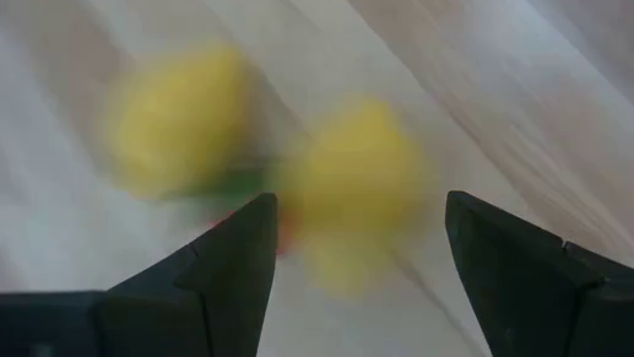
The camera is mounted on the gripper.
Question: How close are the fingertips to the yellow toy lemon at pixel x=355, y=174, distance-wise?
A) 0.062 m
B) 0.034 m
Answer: B

